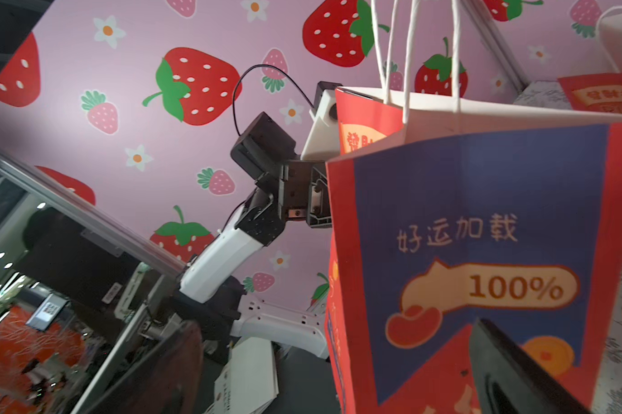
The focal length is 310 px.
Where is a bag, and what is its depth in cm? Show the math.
Position in the image: (481, 202)
Opposite edges: (333, 226), (620, 266)
Apparent span = √((620 - 333)² + (266 - 226)²) = 290 px
Actual span ≈ 11.2 cm
Depth = focal length × actual span / apparent span = 310 × 11.2 / 290 = 12.0 cm
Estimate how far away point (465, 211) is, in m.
0.119
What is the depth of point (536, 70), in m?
0.836
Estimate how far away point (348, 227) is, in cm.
10.7
